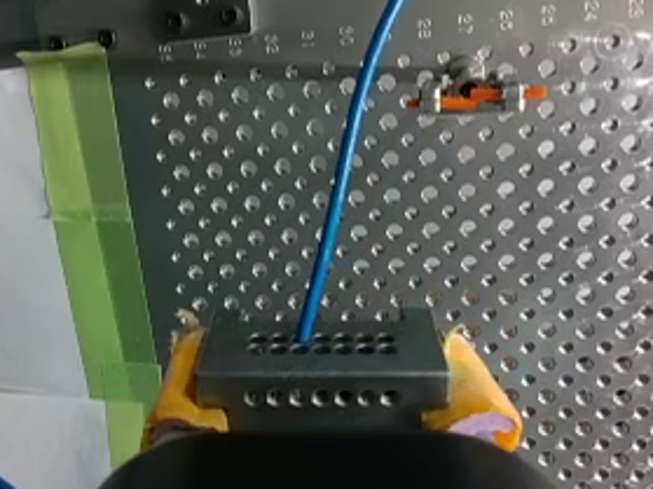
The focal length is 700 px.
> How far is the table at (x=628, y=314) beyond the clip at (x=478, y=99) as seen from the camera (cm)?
That's about 16.9 cm.
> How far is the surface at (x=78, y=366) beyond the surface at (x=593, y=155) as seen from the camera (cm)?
That's about 8.3 cm.
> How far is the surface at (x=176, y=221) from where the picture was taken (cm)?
The depth is 41.1 cm.
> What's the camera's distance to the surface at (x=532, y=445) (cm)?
That's 41.6 cm.
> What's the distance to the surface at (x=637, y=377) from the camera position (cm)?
Looks like 39.5 cm.
